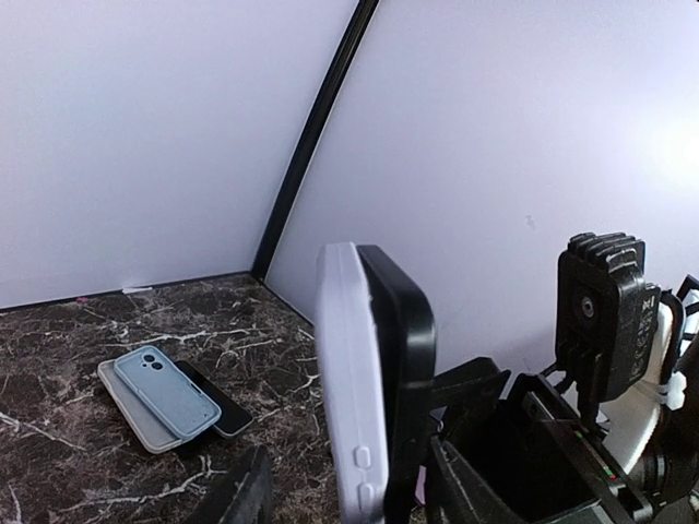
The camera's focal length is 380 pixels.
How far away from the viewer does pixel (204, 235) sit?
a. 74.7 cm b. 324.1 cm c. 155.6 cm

a. 74.7 cm

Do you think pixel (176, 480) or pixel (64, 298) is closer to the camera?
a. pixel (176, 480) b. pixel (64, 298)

a. pixel (176, 480)

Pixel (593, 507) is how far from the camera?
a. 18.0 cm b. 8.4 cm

b. 8.4 cm

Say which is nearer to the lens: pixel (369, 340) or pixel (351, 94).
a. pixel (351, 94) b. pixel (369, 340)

b. pixel (369, 340)

